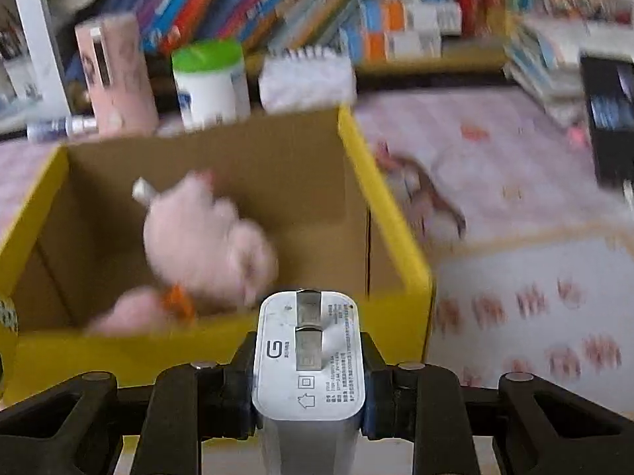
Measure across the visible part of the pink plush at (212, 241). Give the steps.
Actual span ≈ 7.4 cm
Opposite edges: (167, 284), (238, 218)
Apparent span = √((238 - 167)² + (284 - 218)²) = 97 px
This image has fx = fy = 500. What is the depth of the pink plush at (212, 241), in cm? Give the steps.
Distance from the camera = focal length · actual span / apparent span = 500 · 7.4 / 97 = 38.1 cm
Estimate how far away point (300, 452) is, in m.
0.101
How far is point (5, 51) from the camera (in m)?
0.784
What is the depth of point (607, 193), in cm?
46.5
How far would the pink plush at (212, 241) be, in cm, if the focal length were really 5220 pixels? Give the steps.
Distance from the camera = focal length · actual span / apparent span = 5220 · 7.4 / 97 = 398.2 cm
